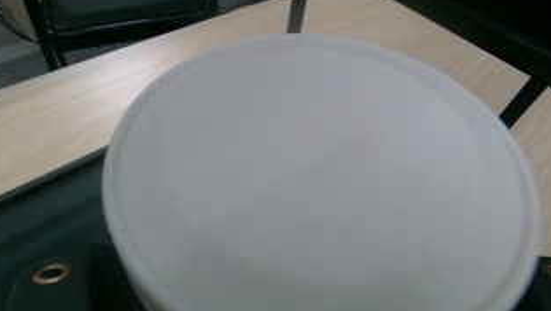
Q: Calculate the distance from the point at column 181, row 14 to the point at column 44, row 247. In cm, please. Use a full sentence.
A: The distance of the point at column 181, row 14 from the point at column 44, row 247 is about 96.5 centimeters.
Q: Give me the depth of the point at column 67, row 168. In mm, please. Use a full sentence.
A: The point at column 67, row 168 is at a depth of 289 millimeters.
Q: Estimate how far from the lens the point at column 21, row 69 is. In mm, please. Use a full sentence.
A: Relative to the camera, the point at column 21, row 69 sits at a depth of 1326 millimeters.
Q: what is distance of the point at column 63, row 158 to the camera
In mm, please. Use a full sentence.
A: In camera coordinates, the point at column 63, row 158 has a depth of 302 millimeters.
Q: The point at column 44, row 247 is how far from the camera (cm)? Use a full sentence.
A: From where the picture was taken, the point at column 44, row 247 is about 24.7 centimeters away.
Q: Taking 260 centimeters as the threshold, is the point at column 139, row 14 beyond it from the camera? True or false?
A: false
